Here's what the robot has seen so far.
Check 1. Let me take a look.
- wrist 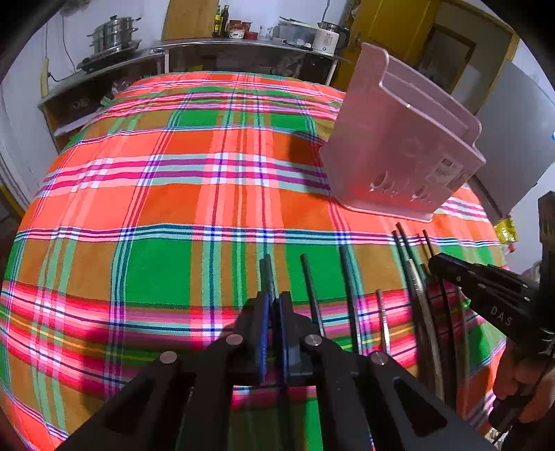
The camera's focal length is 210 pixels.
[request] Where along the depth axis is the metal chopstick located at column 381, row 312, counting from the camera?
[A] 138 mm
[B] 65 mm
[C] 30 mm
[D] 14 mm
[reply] [A]
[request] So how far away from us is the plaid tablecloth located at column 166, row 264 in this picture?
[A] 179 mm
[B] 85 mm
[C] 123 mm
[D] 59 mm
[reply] [C]
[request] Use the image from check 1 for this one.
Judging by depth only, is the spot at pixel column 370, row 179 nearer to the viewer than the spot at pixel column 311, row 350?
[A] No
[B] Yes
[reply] [A]
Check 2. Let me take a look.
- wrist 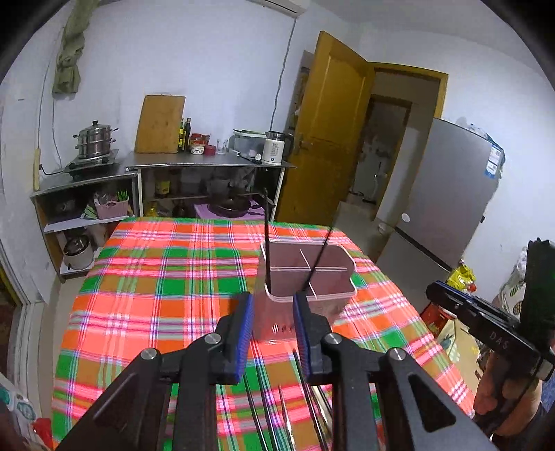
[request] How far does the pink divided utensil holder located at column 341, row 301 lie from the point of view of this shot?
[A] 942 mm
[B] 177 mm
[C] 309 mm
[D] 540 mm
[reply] [C]
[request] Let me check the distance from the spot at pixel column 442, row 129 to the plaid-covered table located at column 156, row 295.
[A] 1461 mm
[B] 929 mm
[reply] [A]
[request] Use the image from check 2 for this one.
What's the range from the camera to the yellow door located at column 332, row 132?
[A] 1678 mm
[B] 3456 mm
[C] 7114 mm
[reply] [A]
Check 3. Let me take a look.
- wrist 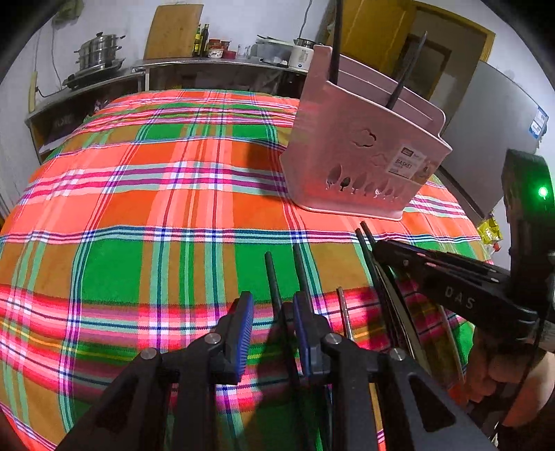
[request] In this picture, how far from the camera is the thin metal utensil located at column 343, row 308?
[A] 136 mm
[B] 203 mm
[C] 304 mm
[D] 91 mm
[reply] [A]
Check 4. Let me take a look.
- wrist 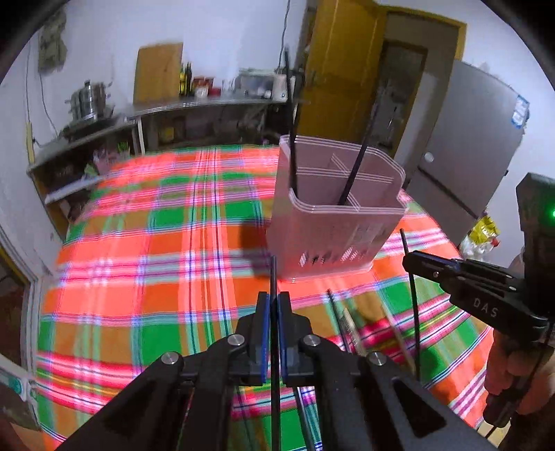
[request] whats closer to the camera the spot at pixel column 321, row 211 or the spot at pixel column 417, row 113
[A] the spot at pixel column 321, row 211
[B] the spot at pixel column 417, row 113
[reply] [A]
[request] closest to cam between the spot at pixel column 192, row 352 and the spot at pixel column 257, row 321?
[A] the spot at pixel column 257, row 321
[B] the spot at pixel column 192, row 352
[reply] [A]
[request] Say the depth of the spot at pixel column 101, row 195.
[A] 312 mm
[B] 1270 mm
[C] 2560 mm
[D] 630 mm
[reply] [A]
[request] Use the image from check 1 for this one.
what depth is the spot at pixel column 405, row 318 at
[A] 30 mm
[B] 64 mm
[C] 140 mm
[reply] [C]
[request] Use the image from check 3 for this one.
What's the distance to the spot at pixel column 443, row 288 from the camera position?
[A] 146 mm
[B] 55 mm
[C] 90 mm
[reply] [C]
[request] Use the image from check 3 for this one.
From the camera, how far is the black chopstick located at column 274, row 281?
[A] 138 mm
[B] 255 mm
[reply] [A]
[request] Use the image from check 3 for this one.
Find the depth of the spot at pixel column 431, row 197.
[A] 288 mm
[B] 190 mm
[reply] [A]
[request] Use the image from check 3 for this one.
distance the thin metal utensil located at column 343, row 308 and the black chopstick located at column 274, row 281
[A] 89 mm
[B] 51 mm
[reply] [B]
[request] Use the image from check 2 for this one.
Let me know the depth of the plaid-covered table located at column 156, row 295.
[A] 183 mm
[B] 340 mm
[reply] [B]
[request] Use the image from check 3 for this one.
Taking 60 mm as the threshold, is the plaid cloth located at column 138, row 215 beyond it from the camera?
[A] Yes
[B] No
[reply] [A]
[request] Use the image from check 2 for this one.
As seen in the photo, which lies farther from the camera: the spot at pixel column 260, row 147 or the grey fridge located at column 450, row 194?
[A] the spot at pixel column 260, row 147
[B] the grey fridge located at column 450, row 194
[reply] [A]
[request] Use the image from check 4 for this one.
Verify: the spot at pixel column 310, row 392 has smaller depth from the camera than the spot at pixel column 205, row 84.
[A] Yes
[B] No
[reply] [A]
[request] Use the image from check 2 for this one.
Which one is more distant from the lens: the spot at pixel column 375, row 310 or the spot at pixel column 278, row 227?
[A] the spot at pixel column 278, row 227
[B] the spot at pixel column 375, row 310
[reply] [A]
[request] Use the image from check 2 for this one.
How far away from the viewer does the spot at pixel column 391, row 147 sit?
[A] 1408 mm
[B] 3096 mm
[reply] [B]
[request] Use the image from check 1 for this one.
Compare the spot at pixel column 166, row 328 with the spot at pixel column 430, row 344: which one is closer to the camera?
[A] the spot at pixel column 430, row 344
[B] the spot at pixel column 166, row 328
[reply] [B]
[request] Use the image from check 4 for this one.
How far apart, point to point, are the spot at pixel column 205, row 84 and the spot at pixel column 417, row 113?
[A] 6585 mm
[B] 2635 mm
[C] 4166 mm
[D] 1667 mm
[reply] [B]
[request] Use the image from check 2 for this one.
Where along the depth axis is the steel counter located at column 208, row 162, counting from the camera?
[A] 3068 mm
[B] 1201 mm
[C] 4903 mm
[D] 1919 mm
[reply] [B]
